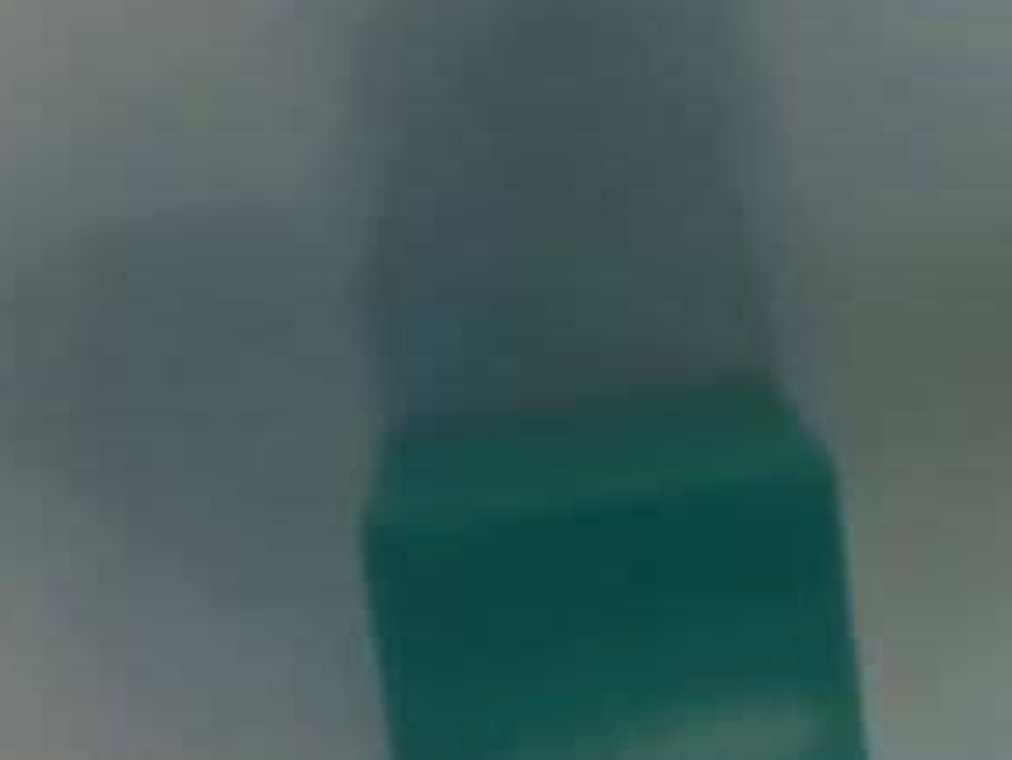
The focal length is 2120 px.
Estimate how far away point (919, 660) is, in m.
0.235
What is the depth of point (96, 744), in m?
0.232
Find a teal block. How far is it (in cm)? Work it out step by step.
Position in the image: (604, 586)
Edge pixels: (387, 704), (848, 640)
Size in pixels = √((848 - 387)² + (704 - 640)²) = 465 px
Physical size ≈ 4.1 cm
Distance = focal length × physical size / size in pixels = 2120 × 4.1 / 465 = 18.7 cm
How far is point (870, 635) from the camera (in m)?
0.234
